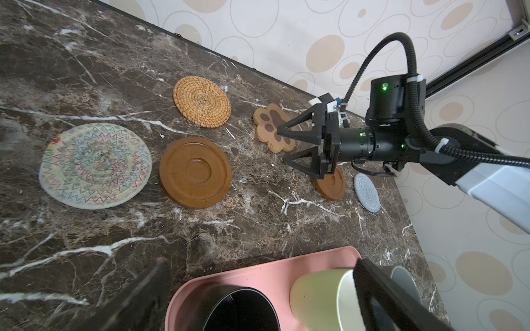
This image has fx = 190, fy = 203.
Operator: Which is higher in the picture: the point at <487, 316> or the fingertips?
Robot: the fingertips
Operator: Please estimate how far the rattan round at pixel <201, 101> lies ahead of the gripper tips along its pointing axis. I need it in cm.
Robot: 29.8 cm
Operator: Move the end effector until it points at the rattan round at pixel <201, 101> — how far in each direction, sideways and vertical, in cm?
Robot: left 10.9 cm and up 3.3 cm
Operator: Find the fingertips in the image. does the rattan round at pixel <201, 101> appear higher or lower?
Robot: higher
